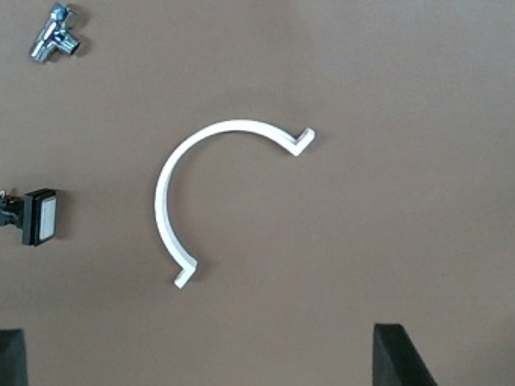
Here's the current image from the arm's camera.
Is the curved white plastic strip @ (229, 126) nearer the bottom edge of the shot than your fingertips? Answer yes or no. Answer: No.
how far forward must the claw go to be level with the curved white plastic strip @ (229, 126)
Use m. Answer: 0.405 meters.
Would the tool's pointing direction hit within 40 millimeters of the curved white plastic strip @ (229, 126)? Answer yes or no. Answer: Yes
